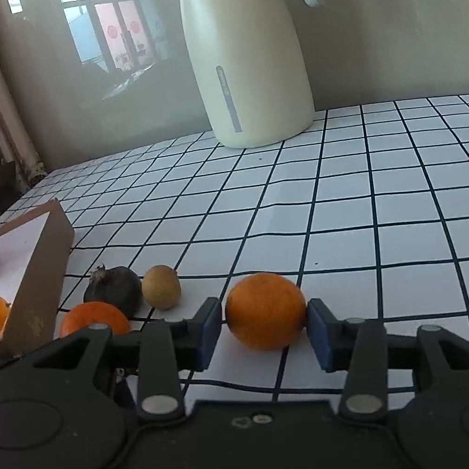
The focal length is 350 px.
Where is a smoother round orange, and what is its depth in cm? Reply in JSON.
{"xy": [265, 307], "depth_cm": 12.9}
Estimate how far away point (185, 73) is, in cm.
49.9
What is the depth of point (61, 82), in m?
0.547
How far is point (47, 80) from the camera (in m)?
0.551
